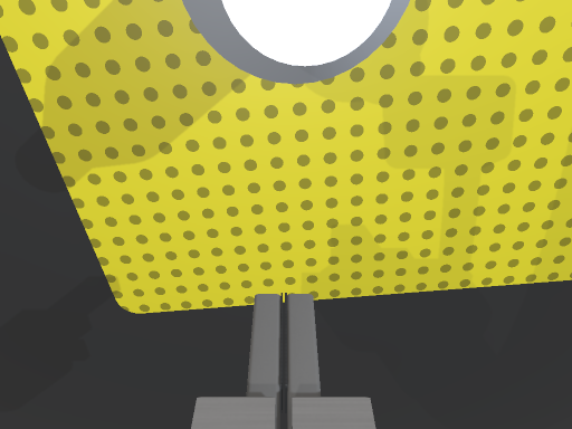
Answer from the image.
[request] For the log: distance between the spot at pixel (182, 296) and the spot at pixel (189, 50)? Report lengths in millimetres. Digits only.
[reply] 168
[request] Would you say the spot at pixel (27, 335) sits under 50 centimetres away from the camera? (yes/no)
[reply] Yes.
